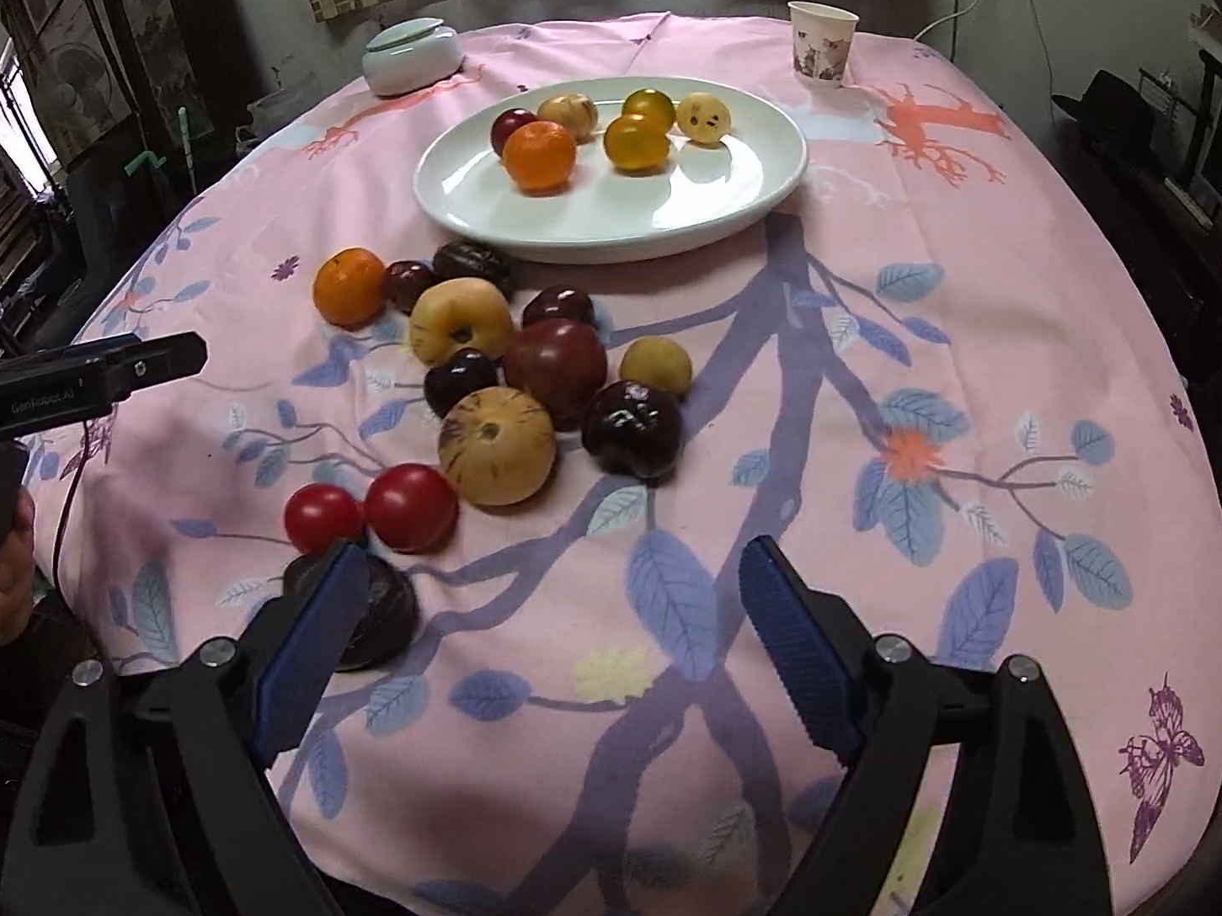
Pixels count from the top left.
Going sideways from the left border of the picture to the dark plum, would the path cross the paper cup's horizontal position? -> no
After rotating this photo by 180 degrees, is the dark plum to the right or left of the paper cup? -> right
